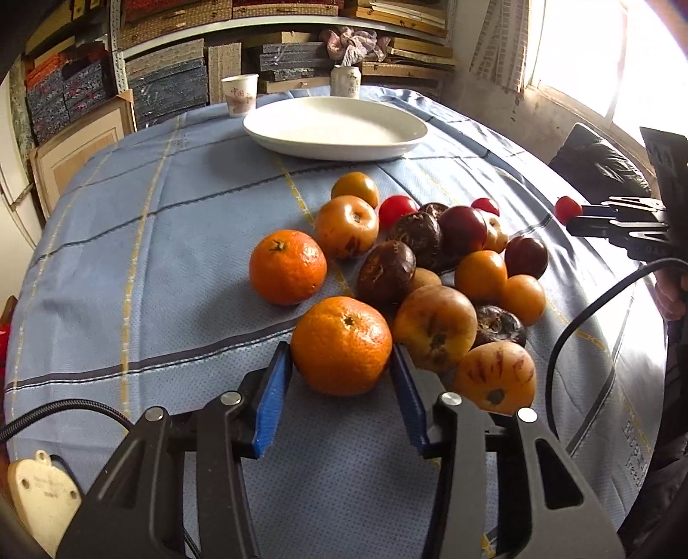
The surface at (x=368, y=184) has a depth from the camera of 19.7 cm.
The estimated distance from the surface at (x=307, y=192) to the surface at (x=446, y=140) is 30.9 cm.
The surface at (x=139, y=188) sits deeper in the scene than the surface at (x=459, y=262), by 7.7 cm.
The surface at (x=446, y=140) is at a depth of 38.7 cm.
The surface at (x=368, y=184) and the surface at (x=139, y=188) sit about 28.1 cm from each other.
The surface at (x=386, y=207) is at a depth of 19.8 cm.
